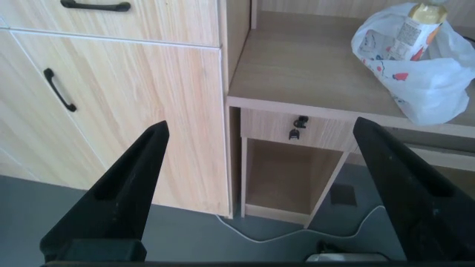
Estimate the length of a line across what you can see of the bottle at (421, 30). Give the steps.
Real size ~ 7.1 cm
Edges: (404, 21), (433, 38)
Size in the image = sqrt((433 - 404)**2 + (38 - 21)**2) = 34 px
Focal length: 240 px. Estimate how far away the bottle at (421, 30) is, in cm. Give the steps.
Distance = focal length * real size / size in the image = 240 * 7.1 / 34 = 50.1 cm
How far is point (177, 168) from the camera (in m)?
0.75
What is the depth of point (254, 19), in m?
0.68
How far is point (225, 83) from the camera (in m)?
0.51
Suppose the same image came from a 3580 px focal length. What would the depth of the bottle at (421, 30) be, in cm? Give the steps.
Distance = focal length * real size / size in the image = 3580 * 7.1 / 34 = 747.6 cm
